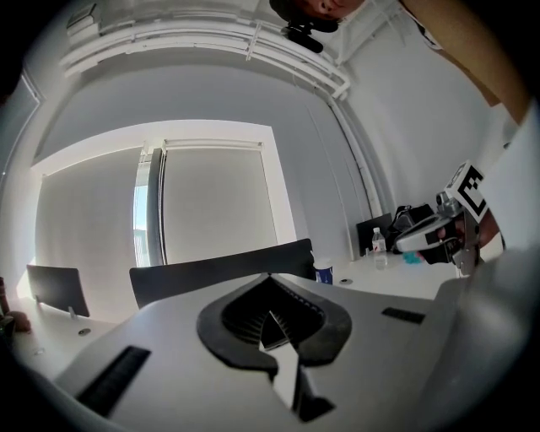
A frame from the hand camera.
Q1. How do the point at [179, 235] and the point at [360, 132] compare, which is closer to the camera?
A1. the point at [179, 235]

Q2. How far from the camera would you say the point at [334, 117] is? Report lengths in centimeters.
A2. approx. 138.4cm

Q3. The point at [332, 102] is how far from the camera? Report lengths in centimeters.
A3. approx. 138.1cm

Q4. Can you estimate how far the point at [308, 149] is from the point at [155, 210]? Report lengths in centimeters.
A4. approx. 115.8cm

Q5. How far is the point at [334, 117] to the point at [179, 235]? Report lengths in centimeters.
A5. approx. 215.5cm

